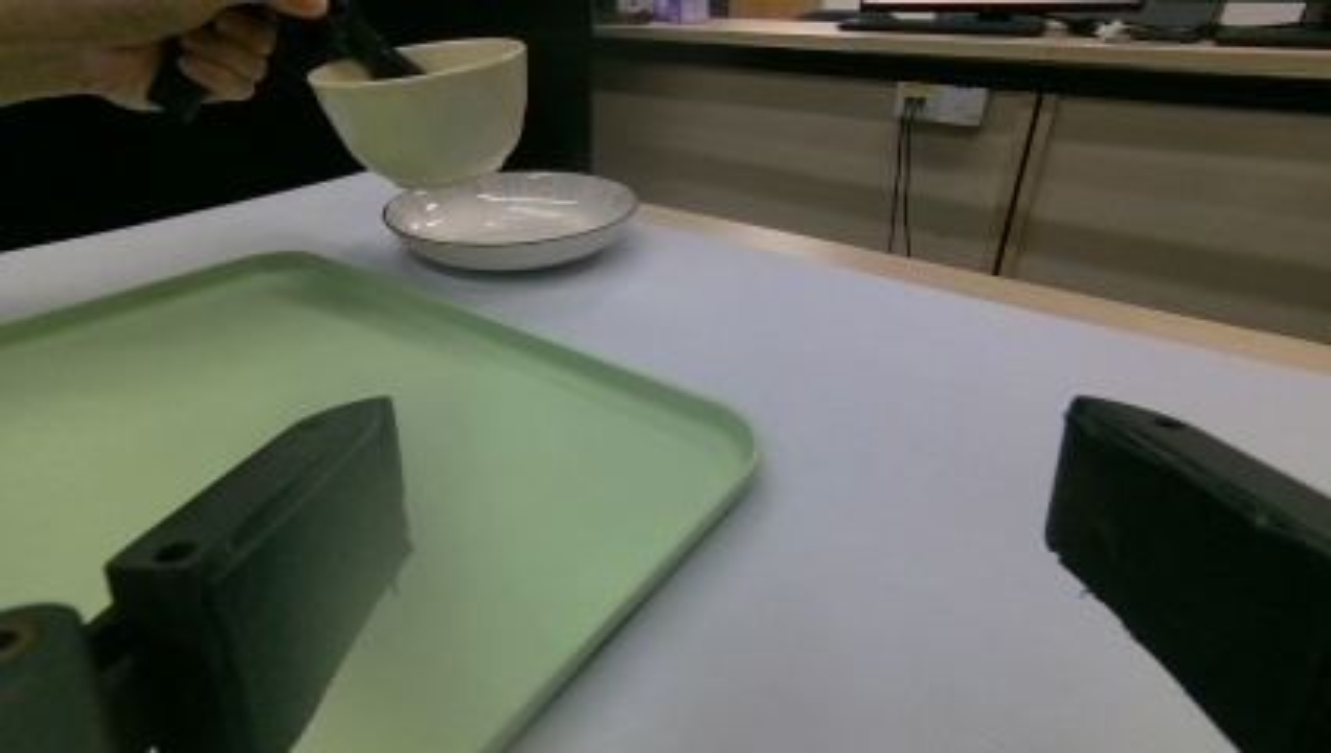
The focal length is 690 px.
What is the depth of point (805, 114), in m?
1.504
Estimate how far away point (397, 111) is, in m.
0.345
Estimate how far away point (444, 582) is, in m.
0.216
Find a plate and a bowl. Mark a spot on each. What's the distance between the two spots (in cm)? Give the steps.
Plate: at (510, 221), depth ≈ 52.9 cm
Bowl: at (428, 127), depth ≈ 35.4 cm
Offset in the image plane ≈ 1.0 cm
Depth offset = 52.9 - 35.4 = 17.5 cm
Distance = √(offset in the image plane² + depth offset²) = √(1.0² + 17.5²) = 17.5 cm
